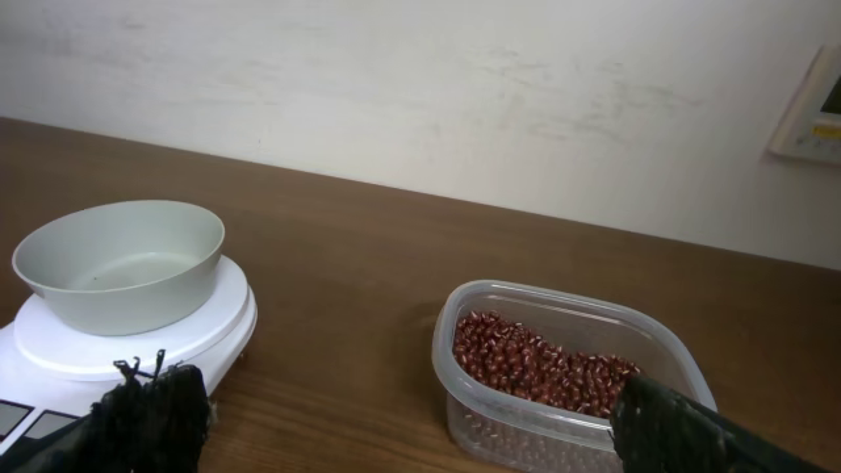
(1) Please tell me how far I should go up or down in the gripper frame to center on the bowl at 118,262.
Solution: 3.3 in down
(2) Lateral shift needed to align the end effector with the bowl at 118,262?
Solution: 9.2 in to the left
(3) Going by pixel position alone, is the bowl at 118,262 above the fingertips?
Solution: yes
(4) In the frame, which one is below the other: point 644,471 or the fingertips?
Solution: point 644,471
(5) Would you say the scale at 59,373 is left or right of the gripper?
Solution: left
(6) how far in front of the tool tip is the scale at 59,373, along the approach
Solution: 4.8 in
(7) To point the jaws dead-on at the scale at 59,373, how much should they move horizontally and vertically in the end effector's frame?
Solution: 8.4 in to the left; 4.2 in down
